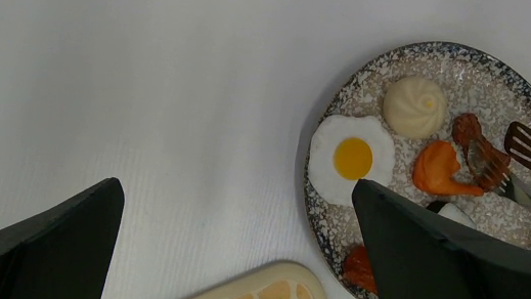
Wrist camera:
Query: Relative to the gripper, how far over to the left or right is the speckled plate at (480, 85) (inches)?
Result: 9.4 inches right.
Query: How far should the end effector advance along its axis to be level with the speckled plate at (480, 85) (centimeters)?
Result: 22.4 centimeters.
